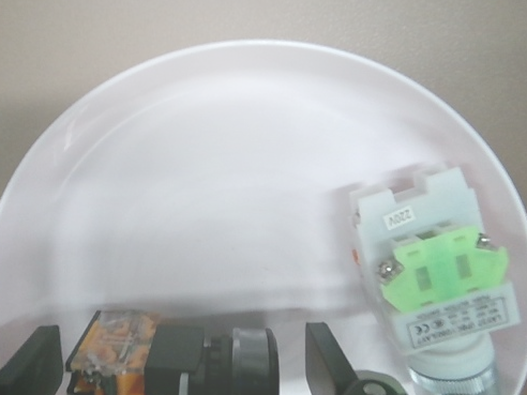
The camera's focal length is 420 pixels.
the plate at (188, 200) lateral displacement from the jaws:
right 0.3 cm
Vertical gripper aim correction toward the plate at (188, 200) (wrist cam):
up
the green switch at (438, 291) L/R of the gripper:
right
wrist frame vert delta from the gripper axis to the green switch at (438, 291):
up 3.2 cm
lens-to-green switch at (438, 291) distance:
12.0 cm
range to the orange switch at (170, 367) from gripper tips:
3.8 cm
